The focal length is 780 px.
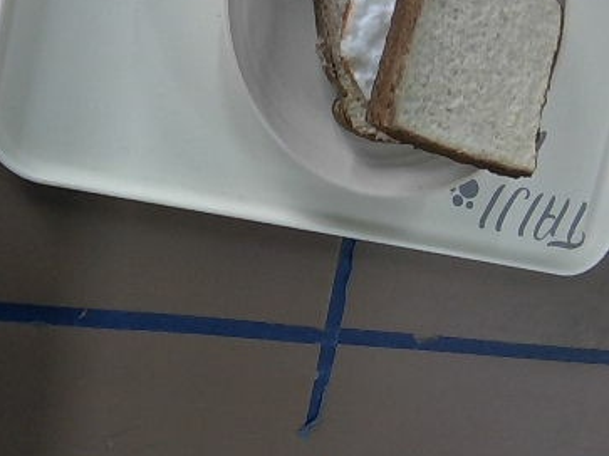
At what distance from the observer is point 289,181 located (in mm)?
429

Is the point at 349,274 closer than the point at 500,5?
No

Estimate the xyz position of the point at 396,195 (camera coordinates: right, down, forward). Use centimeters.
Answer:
(5.0, -1.8, 42.5)

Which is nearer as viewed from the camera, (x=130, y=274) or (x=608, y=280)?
(x=130, y=274)

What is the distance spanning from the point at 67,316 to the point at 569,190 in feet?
1.045

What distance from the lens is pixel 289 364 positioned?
1.480ft

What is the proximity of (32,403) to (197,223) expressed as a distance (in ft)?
0.416

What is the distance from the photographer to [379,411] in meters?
0.478

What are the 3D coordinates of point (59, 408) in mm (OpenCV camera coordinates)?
(-130, 95, 409)

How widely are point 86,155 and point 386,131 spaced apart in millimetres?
150

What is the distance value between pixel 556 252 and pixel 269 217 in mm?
199

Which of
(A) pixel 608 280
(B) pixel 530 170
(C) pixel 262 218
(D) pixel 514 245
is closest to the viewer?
(B) pixel 530 170

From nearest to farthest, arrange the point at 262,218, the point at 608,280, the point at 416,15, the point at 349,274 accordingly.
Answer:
the point at 416,15
the point at 262,218
the point at 349,274
the point at 608,280

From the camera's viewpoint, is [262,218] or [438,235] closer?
[262,218]

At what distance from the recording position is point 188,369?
16.95 inches

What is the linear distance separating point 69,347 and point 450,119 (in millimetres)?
226

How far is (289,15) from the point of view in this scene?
0.414 metres

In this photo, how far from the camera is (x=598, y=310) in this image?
21.00 inches

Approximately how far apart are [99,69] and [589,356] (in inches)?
14.66

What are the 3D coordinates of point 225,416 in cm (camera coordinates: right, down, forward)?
(-4.5, 10.7, 44.2)

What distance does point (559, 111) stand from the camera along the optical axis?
49.0 centimetres

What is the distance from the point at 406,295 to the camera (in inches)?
18.64

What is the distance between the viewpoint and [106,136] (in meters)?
0.389
